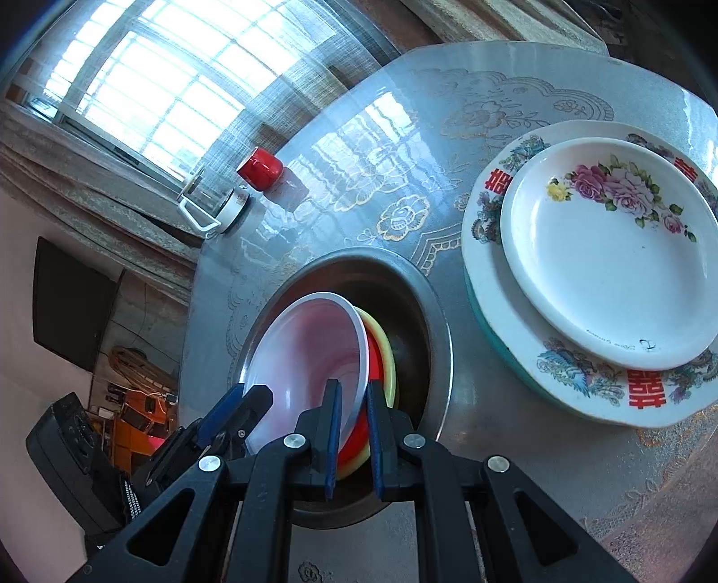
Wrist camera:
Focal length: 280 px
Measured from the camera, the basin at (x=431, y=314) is 12.1 centimeters away.
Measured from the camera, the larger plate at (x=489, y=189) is 14.6 centimeters away.
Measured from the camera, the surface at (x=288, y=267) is 34.0 centimeters away.
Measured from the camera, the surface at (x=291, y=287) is 20.3 centimeters away.
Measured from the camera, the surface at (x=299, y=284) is 20.1 centimeters away.
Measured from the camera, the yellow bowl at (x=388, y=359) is 13.0 centimeters away.
